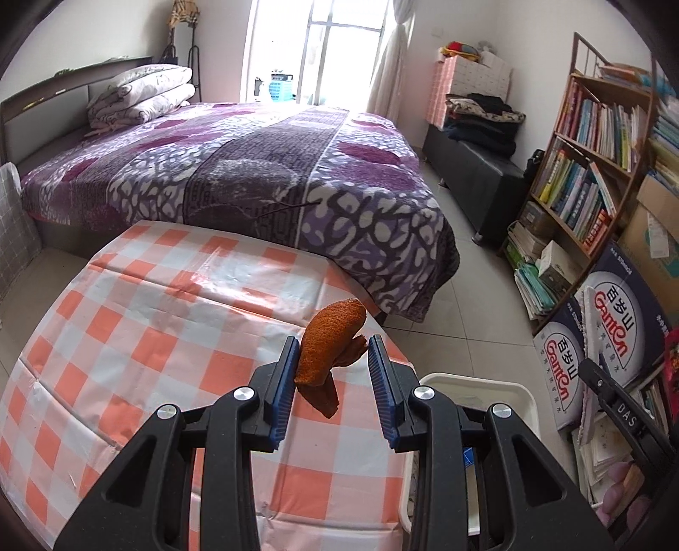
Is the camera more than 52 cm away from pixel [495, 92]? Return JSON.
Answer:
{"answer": true}
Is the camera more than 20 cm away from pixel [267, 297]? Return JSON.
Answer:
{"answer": true}
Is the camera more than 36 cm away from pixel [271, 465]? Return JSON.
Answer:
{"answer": false}
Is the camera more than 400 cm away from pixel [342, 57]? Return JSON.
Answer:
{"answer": false}
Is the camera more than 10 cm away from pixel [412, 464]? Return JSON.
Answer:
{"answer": true}
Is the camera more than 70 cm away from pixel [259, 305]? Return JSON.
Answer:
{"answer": false}
